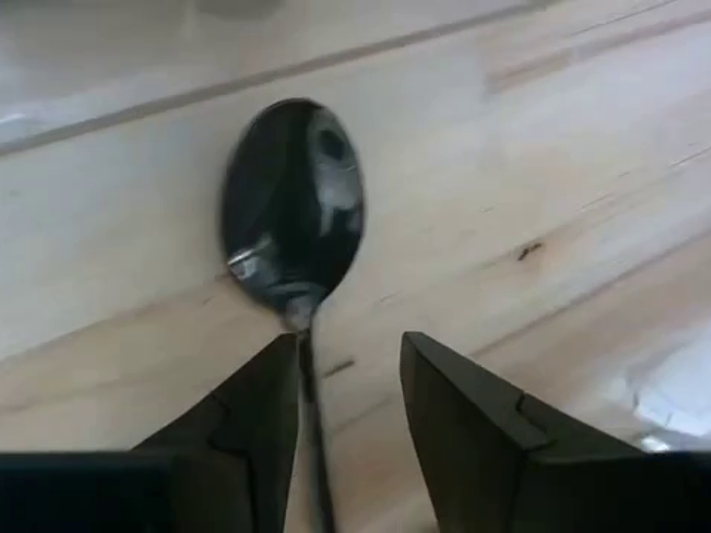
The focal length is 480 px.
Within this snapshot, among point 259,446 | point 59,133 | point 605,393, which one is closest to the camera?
point 259,446

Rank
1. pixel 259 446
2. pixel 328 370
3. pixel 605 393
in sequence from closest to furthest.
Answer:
pixel 259 446
pixel 328 370
pixel 605 393

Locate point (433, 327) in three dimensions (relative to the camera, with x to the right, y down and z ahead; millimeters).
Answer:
(24, 19, 152)

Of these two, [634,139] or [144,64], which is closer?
[144,64]

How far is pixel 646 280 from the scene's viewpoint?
7.44 inches

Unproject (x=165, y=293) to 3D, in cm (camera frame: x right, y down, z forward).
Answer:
(-4.9, 0.7, 11.9)

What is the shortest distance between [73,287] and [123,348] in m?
0.019

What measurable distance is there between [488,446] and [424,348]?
3.1 centimetres

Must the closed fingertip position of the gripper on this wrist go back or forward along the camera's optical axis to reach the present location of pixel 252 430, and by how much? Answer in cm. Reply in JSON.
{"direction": "back", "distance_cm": 4.8}

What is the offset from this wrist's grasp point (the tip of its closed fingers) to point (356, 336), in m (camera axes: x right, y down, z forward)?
(0.000, 0.000, 0.032)

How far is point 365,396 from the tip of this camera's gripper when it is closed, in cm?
3.8

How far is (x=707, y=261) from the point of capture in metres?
0.203

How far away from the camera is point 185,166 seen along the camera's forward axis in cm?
12.0

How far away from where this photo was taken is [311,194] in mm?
113

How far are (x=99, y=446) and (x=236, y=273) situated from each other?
0.055 metres

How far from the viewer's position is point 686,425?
0.202 meters

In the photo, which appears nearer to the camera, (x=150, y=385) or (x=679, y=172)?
(x=150, y=385)

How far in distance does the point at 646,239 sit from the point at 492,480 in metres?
0.156

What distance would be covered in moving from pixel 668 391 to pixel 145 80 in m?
0.215

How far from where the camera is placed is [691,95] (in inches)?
7.66

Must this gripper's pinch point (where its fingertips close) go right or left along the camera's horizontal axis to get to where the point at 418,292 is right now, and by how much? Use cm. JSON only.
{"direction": "right", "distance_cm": 1.9}

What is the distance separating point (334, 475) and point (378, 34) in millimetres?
130

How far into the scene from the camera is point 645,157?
18.6 centimetres

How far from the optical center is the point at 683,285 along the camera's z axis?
0.647 ft

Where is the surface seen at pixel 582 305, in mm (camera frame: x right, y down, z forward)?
(80, 14, 177)

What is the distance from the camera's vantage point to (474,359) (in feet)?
0.521
